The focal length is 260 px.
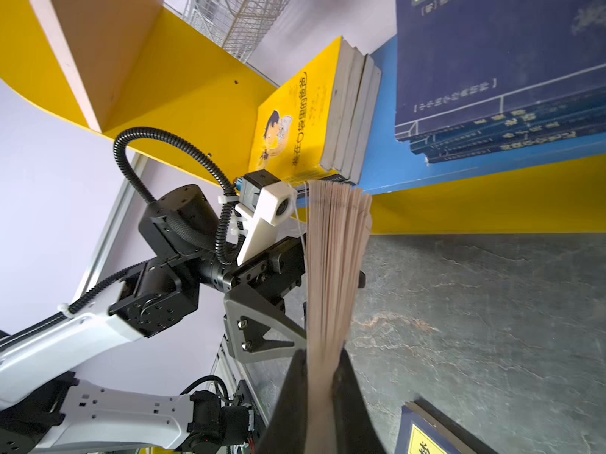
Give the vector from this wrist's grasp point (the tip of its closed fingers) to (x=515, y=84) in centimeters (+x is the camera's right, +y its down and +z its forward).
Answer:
(10.5, -11.6, 2.7)

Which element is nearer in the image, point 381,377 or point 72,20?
point 72,20

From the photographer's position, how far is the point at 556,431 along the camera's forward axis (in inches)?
7.95

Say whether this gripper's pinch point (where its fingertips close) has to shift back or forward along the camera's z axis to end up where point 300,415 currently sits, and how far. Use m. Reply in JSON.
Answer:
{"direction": "back", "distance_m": 0.029}

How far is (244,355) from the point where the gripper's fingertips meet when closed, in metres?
0.155

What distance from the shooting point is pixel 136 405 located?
437mm

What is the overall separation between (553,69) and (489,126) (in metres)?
0.034

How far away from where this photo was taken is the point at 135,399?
44.3cm

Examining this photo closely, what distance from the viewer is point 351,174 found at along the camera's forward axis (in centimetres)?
27.5

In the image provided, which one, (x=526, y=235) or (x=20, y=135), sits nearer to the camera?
(x=526, y=235)

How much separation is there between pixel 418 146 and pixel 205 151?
33.0 cm

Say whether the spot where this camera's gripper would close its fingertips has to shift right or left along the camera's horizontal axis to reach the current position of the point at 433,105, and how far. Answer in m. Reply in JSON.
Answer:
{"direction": "right", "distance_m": 0.078}

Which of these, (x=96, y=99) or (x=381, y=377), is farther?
(x=381, y=377)

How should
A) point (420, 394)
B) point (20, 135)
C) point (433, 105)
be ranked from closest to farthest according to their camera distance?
point (433, 105), point (420, 394), point (20, 135)

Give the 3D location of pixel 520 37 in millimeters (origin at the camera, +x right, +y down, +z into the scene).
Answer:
(111, -90, 120)

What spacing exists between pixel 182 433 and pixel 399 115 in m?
0.559

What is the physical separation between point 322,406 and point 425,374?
29.1 centimetres

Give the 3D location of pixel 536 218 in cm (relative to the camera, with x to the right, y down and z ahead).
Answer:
(23.6, -0.8, 24.3)

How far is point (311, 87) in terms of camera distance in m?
0.308

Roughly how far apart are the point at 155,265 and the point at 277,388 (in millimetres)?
370

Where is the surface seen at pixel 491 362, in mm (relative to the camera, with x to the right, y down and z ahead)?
(190, 127, 251)

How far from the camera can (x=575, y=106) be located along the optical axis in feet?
0.368

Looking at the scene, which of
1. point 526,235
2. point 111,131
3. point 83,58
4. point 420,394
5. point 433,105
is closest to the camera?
point 433,105

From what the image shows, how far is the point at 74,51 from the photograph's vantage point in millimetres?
190

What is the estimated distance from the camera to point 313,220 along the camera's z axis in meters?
0.101

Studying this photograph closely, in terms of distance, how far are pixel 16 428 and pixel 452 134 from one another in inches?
22.02

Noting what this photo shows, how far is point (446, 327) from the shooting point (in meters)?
0.295
